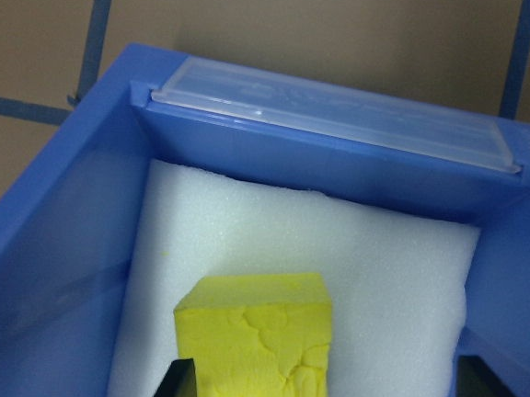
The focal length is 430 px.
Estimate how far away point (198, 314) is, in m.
0.15
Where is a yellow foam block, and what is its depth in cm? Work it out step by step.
Position in the image: (255, 333)
Edge pixels: (180, 354), (328, 353)
Apparent size = √((328 - 180)² + (354 - 353)²) = 148 px
Actual size ≈ 5.3 cm
Depth = focal length × actual size / apparent size = 430 × 5.3 / 148 = 15.4 cm
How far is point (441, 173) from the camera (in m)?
0.18
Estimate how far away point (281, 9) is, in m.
0.24
